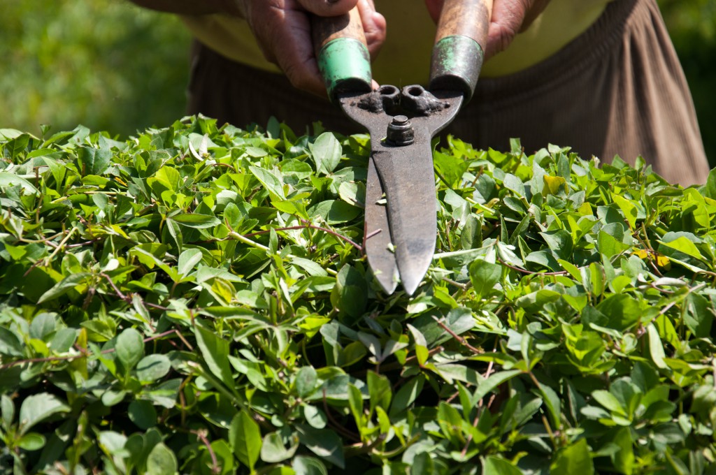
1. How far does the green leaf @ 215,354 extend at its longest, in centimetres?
4.6 centimeters
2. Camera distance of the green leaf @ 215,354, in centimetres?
68.9 centimeters
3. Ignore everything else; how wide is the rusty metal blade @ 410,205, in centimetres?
3.5 centimeters
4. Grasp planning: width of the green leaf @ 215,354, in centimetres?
1.8 centimeters
